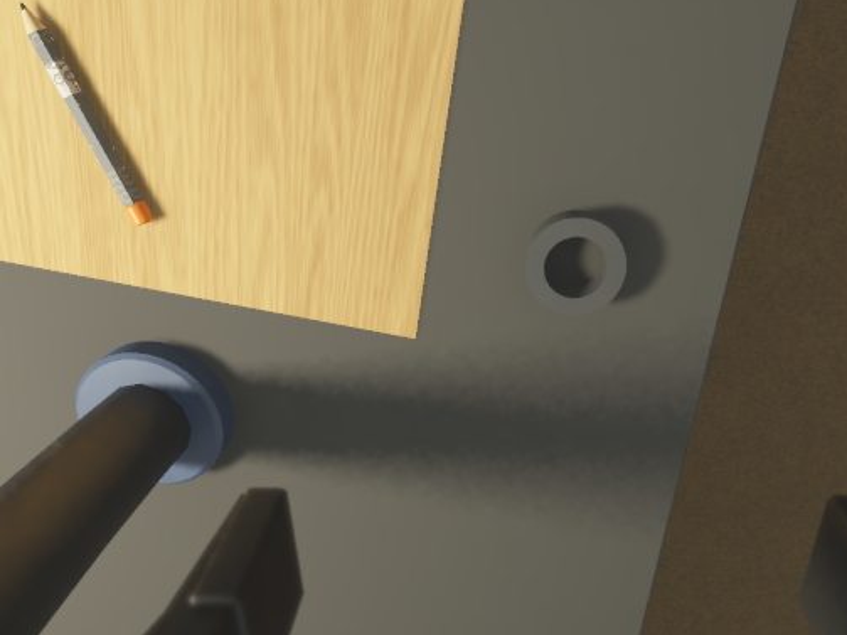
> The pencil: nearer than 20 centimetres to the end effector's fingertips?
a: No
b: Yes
a: No
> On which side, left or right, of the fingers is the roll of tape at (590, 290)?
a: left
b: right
b: right
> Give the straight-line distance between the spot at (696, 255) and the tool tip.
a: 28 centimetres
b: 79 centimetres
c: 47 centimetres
a: 28 centimetres
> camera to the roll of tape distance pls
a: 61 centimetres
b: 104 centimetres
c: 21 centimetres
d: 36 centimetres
d: 36 centimetres
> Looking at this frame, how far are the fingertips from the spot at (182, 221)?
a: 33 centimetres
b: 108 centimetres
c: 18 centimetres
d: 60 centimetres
a: 33 centimetres
